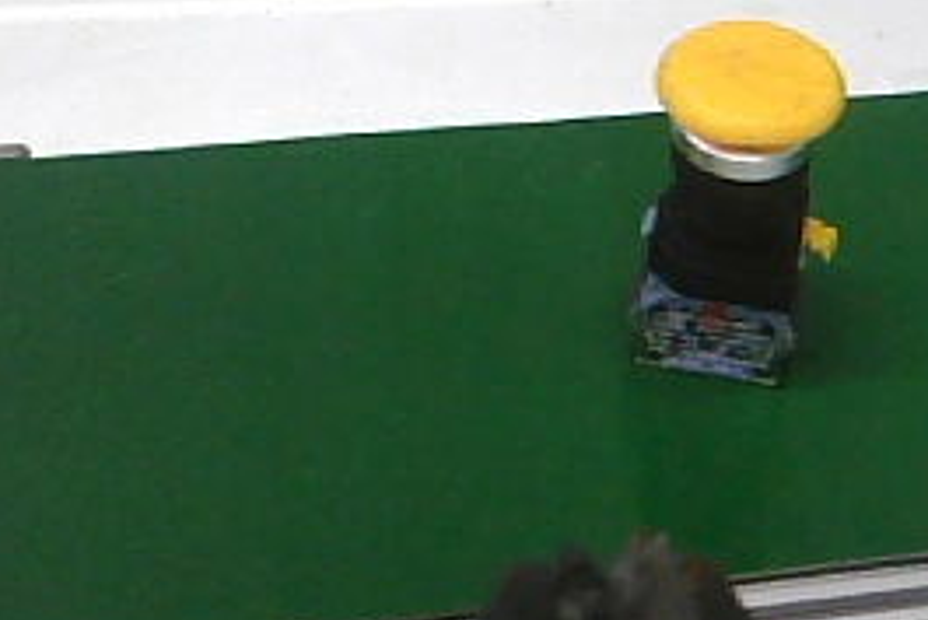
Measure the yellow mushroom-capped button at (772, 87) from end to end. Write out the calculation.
Physical span ≈ 3.6 cm
Opposite edges: (660, 87), (845, 87)
Apparent span = 845 − 660 = 185 px
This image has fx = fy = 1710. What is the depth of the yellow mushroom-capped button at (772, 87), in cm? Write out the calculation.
Depth = focal length × physical span / apparent span = 1710 × 3.6 / 185 = 33.3 cm
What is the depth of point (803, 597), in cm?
34.3
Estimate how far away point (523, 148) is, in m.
0.432
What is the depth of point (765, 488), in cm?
35.6
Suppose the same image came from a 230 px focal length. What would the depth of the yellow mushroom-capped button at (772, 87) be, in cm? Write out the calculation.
Depth = focal length × physical span / apparent span = 230 × 3.6 / 185 = 4.5 cm
